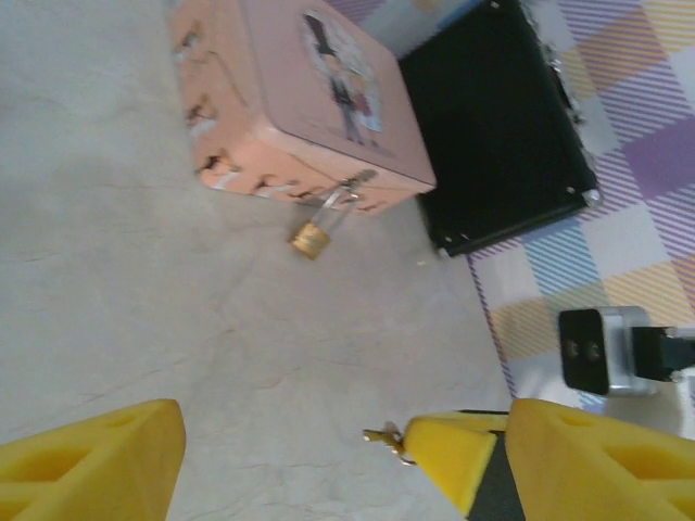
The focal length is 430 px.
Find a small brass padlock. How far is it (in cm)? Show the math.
Pixel: (312, 238)
Edges: (301, 252), (368, 170)
Size in the image = sqrt((368 - 301)**2 + (252 - 170)**2) = 106 px
True size ~ 9.2 cm
Depth = focal length * true size / size in the image = 430 * 9.2 / 106 = 37.3 cm
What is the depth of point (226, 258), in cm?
32.2
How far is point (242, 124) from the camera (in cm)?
29.0
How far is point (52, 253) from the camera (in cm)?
23.2
